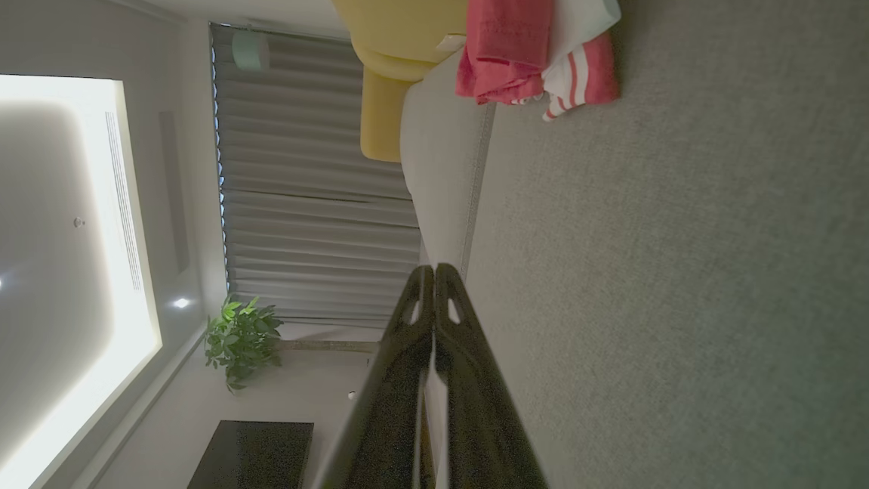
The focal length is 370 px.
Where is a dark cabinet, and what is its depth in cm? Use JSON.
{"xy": [256, 455], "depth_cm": 259.7}
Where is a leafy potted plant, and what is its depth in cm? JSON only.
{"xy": [242, 339], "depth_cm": 333.3}
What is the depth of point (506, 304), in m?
0.30
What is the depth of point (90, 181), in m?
2.35
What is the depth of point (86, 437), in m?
2.33
